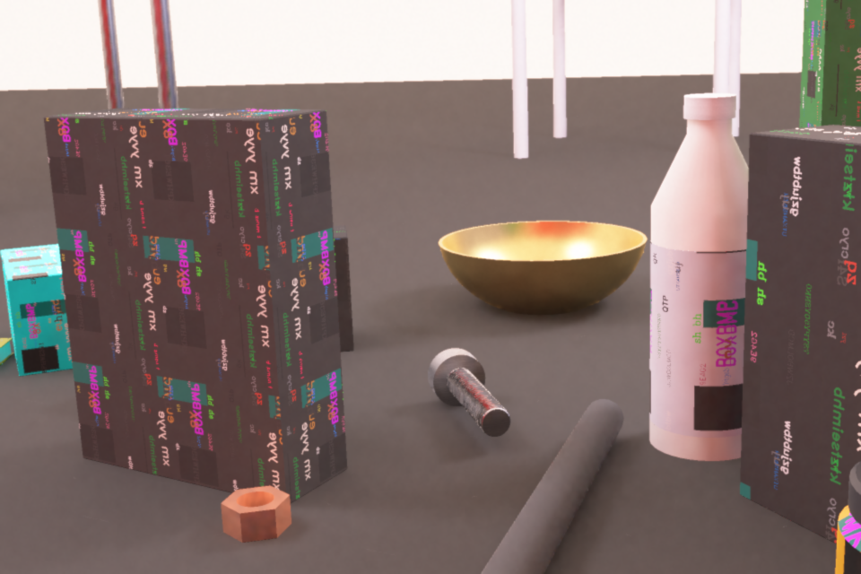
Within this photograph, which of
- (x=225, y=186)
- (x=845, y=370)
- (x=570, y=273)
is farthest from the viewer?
(x=570, y=273)

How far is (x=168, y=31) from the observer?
5.345 feet

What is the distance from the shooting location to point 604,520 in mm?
605

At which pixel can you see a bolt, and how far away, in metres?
(464, 387), 0.753 metres

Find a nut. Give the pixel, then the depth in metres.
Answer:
(256, 514), 0.593 metres

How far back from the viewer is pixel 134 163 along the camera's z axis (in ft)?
2.106

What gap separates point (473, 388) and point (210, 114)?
0.250 metres

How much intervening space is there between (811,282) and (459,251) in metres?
0.570

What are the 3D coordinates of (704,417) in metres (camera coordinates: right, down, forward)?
(0.164, 0.078, 0.674)

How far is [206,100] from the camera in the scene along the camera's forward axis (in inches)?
176.43

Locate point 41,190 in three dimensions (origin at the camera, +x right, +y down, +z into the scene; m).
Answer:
(-0.694, -0.172, 2.005)

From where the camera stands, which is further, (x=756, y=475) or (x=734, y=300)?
(x=734, y=300)

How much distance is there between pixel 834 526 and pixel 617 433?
164 mm

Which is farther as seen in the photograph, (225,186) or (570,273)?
(570,273)

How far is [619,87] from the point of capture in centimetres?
425.5

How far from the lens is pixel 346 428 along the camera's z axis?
0.759 m

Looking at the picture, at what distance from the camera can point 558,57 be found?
251.3 centimetres

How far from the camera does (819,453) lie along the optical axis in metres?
0.569

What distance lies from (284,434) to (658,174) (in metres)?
1.384
